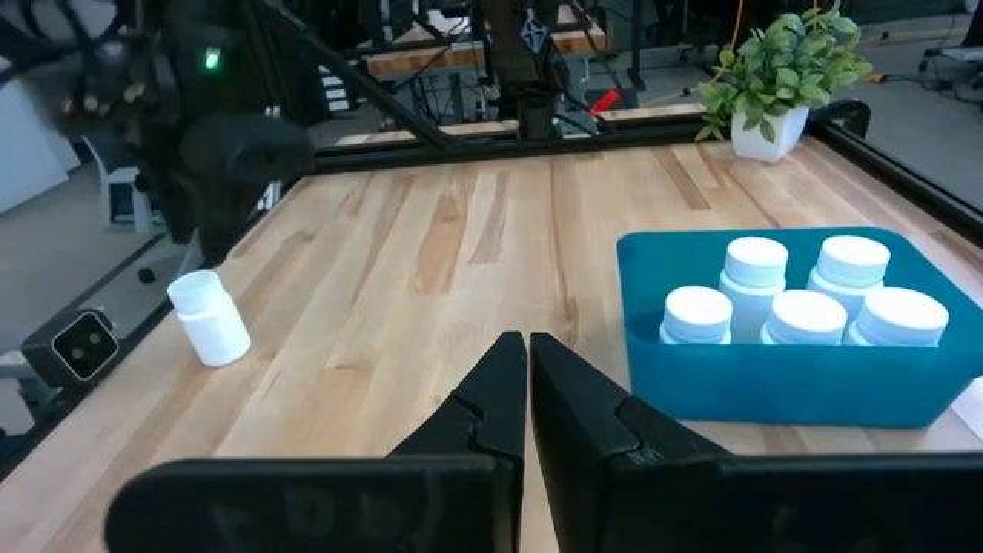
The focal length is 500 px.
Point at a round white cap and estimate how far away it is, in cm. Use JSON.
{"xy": [698, 306], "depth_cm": 28.7}
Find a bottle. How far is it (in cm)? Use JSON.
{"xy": [206, 309], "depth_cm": 37.9}
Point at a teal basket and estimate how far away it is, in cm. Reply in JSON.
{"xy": [790, 384], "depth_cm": 27.4}
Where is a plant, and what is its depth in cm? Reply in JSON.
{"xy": [784, 74], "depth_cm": 53.2}
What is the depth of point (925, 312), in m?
0.261
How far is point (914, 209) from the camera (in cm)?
48.4
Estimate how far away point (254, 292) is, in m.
0.498
